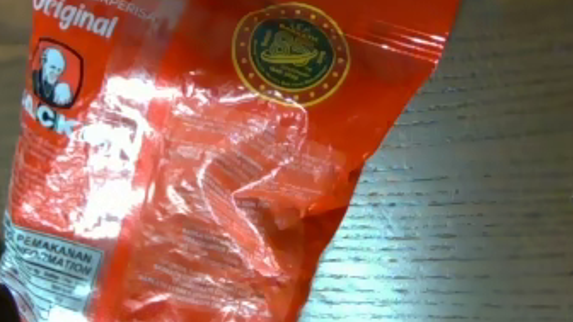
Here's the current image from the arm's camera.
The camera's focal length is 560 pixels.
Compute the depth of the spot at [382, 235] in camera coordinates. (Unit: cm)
About 17.2 centimetres
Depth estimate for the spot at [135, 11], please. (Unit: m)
About 0.133 metres
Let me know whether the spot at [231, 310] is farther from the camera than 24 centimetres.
No
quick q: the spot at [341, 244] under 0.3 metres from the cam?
Yes
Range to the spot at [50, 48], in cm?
About 13.6 centimetres
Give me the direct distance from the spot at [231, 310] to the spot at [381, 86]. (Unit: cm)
About 7.6 centimetres
